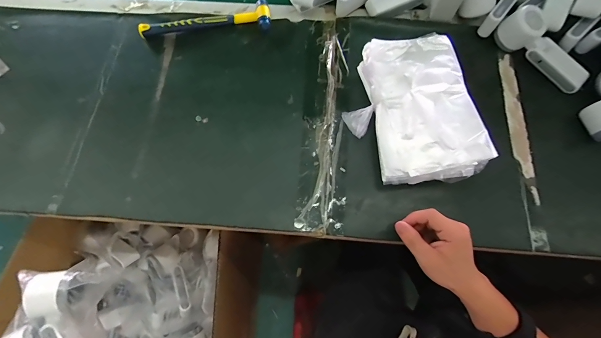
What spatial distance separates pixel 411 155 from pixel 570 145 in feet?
1.028

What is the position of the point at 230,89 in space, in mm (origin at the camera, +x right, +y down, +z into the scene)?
(-124, -143, 511)

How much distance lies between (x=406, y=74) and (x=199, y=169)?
1.290 feet

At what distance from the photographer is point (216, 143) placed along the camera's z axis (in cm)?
53.3

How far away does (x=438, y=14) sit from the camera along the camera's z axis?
0.529 metres

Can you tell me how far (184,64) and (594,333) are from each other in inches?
43.66

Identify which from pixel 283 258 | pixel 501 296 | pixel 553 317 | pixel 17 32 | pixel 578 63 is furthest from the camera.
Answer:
pixel 283 258

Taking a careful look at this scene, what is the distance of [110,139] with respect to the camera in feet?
1.603

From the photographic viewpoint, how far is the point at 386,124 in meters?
0.426

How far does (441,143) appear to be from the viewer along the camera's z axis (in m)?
0.411

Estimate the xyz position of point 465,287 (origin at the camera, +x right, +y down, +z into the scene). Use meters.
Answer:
(0.209, 0.151, 0.363)

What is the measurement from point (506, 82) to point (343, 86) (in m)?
0.287

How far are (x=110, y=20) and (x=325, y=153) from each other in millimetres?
511

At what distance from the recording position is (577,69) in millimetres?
476

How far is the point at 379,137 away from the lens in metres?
0.431

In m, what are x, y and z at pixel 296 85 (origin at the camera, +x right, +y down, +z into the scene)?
(-0.008, -0.149, 0.510)

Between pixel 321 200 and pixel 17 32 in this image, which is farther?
pixel 17 32

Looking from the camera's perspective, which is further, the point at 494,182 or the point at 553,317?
the point at 553,317

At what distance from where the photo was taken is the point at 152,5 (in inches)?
22.61

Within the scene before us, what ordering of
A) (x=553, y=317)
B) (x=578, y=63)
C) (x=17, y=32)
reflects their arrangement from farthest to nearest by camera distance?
(x=553, y=317)
(x=17, y=32)
(x=578, y=63)

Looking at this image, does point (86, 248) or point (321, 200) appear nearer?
point (321, 200)

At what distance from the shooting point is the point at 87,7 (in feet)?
1.880

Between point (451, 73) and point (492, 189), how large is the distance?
13.45 inches
